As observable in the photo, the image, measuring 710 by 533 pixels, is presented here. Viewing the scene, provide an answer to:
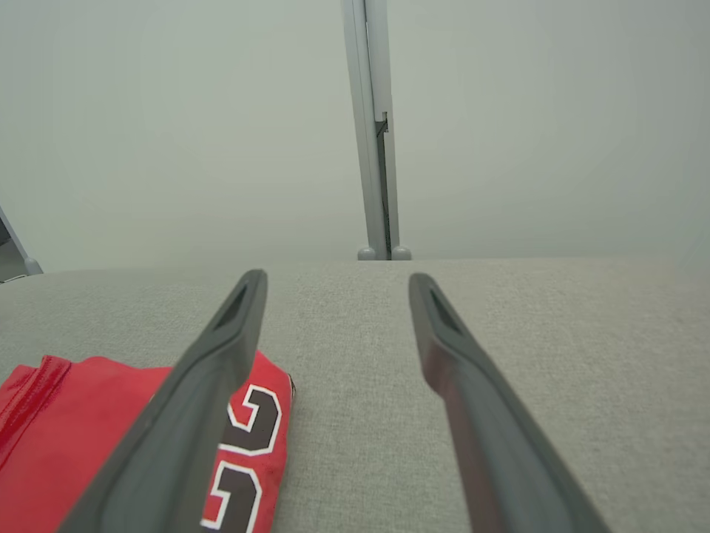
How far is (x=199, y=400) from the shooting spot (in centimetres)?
6.6

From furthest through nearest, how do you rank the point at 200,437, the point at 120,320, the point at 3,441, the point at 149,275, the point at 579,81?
1. the point at 579,81
2. the point at 149,275
3. the point at 120,320
4. the point at 3,441
5. the point at 200,437

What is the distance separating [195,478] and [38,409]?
259mm

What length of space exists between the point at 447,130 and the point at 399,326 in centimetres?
42.2

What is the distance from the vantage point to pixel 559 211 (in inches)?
25.18

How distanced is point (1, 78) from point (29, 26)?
0.517 feet

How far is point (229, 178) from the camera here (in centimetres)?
73.0

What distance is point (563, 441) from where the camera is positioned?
0.21 metres

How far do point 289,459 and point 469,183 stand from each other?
0.56m

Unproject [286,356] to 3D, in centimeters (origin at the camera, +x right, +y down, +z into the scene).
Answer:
(-5.7, 7.4, 29.7)

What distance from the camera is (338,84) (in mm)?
607

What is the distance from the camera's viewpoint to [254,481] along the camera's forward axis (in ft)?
0.59

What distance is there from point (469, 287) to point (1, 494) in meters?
0.38

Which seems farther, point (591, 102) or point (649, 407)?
point (591, 102)

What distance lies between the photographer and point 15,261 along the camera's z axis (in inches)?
63.50

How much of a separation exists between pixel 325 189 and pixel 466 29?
348 millimetres

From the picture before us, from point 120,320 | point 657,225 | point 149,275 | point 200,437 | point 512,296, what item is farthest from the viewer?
point 657,225

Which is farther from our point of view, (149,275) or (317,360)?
(149,275)

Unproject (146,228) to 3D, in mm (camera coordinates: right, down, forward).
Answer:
(-497, -91, 836)

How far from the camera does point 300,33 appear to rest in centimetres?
57.8

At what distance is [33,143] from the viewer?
781 millimetres

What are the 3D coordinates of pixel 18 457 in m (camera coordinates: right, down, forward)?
(-0.200, 0.114, 0.199)

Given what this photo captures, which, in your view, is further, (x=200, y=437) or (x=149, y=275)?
(x=149, y=275)
